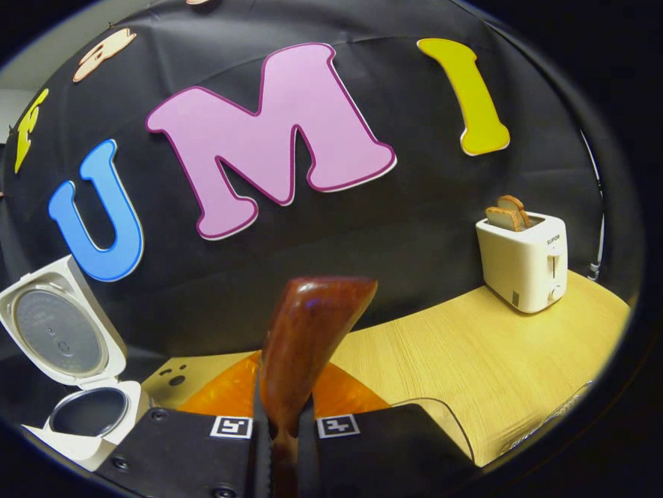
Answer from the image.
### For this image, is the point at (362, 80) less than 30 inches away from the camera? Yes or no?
yes

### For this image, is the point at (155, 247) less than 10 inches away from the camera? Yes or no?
no

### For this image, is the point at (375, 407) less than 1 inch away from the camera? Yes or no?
no

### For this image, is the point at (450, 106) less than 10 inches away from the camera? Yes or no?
no

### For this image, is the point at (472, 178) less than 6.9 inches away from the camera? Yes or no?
no

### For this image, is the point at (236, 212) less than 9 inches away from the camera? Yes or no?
no

